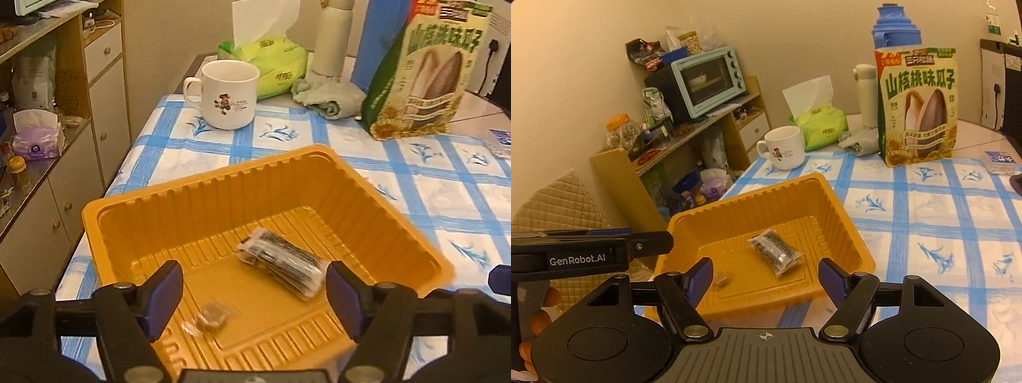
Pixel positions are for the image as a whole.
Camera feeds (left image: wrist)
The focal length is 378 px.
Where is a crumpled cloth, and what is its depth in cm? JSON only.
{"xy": [327, 97], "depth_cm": 59.7}
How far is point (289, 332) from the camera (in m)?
0.310
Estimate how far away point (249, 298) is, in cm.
33.5
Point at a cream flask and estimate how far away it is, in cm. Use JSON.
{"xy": [333, 34], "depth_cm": 70.7}
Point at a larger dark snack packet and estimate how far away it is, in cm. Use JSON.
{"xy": [282, 262], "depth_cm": 34.4}
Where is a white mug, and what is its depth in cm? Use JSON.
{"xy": [228, 101], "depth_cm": 51.6}
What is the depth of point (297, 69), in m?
0.648
